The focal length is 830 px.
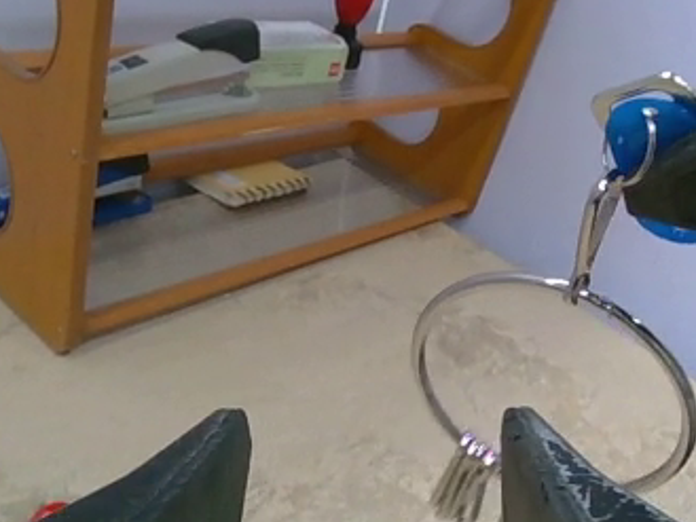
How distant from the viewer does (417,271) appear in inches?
30.53

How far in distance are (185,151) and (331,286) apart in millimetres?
211

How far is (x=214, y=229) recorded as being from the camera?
0.762 m

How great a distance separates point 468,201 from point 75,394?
48.6cm

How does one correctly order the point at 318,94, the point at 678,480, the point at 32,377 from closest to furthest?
the point at 32,377 < the point at 678,480 < the point at 318,94

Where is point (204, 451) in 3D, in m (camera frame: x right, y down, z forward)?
(-0.021, 0.028, 0.121)

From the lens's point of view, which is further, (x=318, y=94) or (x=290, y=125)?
(x=318, y=94)

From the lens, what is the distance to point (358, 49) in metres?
0.766

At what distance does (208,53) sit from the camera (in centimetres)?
57.8

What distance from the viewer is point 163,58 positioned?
1.816 feet

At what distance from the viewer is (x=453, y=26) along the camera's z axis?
87.0 centimetres

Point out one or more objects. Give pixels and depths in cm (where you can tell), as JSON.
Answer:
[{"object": "stapler", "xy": [218, 64], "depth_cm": 59.1}, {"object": "thin silver keyring", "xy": [557, 387]}]

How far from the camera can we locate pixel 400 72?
80.8 centimetres

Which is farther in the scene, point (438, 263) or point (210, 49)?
point (438, 263)

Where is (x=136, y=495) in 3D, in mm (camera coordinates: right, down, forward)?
(-26, 29, 103)

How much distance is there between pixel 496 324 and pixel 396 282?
0.098m

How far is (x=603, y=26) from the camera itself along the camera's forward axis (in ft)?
2.490

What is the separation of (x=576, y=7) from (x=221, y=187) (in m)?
0.381
